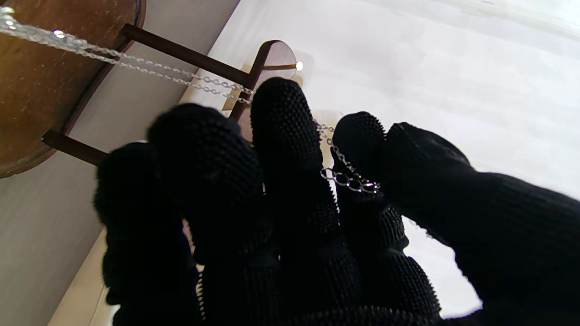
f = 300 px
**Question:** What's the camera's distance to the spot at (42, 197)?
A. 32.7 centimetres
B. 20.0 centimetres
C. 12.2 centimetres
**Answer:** A.

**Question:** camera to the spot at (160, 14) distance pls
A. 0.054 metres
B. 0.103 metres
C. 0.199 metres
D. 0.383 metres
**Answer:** D.

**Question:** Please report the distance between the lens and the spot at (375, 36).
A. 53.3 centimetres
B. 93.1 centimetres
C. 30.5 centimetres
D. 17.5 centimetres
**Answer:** A.

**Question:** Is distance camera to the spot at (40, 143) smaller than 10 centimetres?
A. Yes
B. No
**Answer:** B.

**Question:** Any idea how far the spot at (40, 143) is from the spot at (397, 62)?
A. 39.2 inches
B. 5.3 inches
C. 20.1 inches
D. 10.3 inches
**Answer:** C.

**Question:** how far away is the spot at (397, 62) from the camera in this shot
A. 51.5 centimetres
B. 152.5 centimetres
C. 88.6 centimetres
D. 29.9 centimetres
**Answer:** A.

